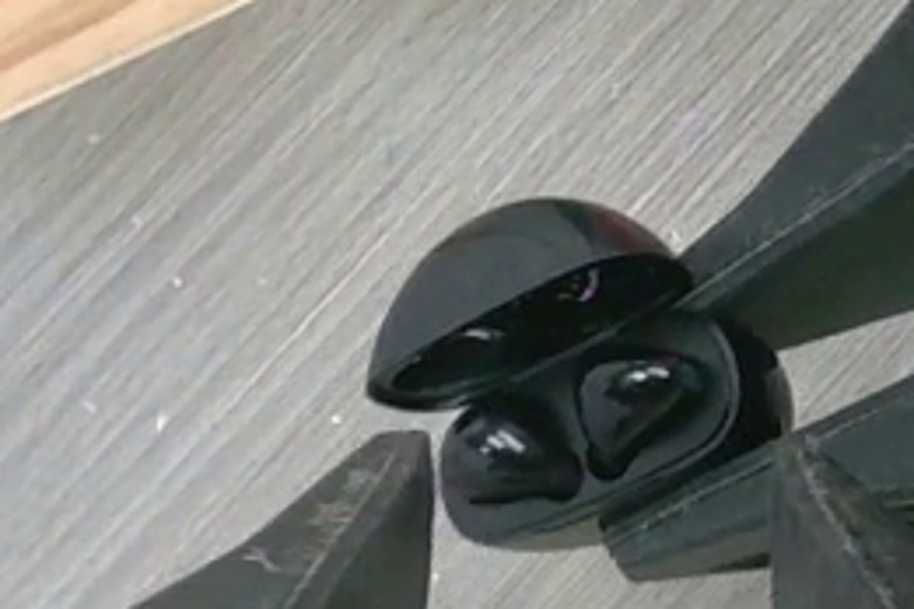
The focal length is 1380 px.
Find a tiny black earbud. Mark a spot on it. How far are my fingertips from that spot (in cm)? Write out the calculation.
Where the fingertips would meet: pixel (593, 470), depth ≈ 14.9 cm
Tiny black earbud: pixel (632, 397), depth ≈ 16.7 cm
Forward = object depth - fingertip depth = 16.7 - 14.9 = 1.8 cm
Right of the fingertips ≈ 0.4 cm
Down from the fingertips ≈ -0.7 cm
Straight-line distance = √(forward² + right² + down²) = √(1.8² + 0.4² + (-0.7)²) = 2.0 cm
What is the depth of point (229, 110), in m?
0.411
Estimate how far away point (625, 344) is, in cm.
17.3
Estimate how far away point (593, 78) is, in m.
0.380
